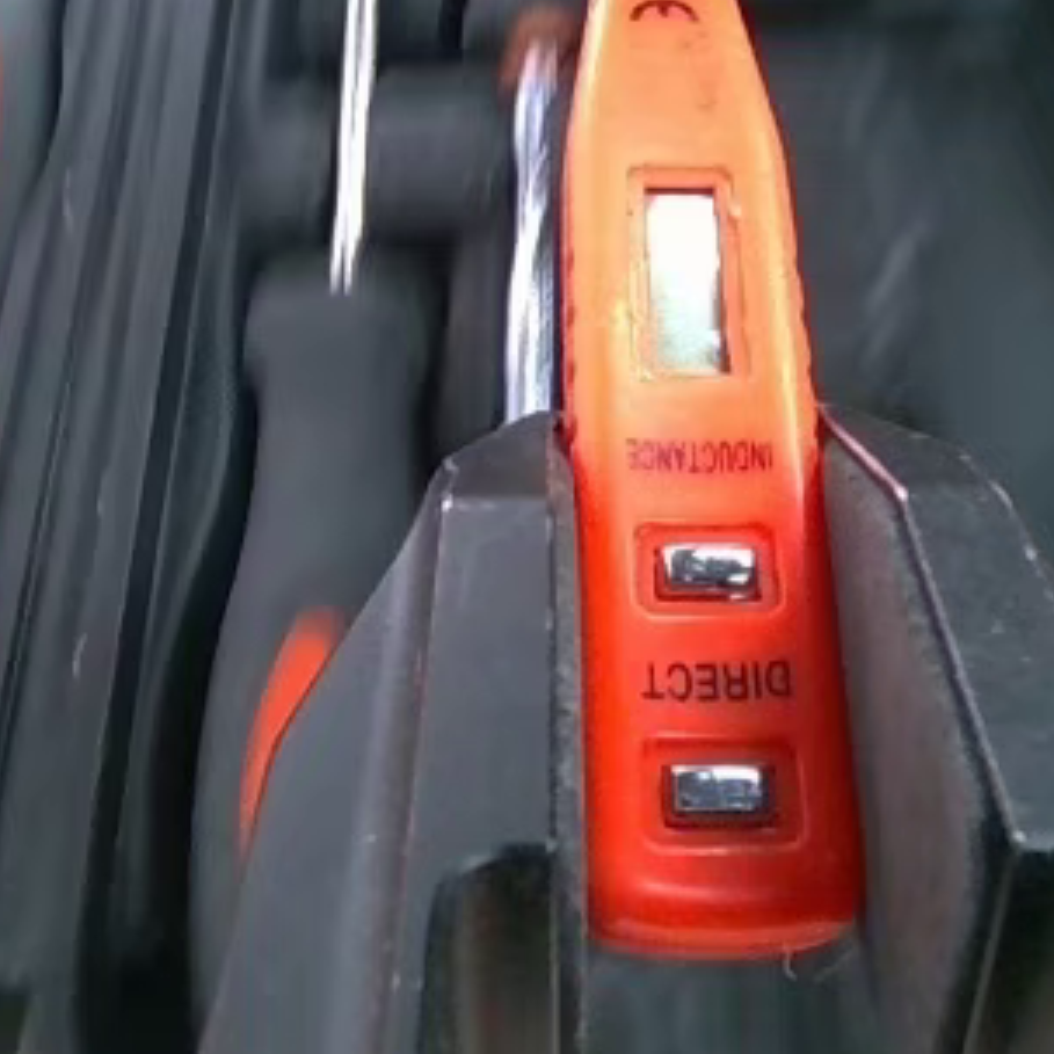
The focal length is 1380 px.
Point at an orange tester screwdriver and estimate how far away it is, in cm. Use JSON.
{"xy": [687, 419], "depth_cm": 8.9}
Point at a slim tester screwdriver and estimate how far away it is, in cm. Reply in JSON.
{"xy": [680, 346], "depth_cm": 9.2}
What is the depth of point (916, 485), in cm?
8.0
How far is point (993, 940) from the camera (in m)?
0.06
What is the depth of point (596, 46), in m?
0.10
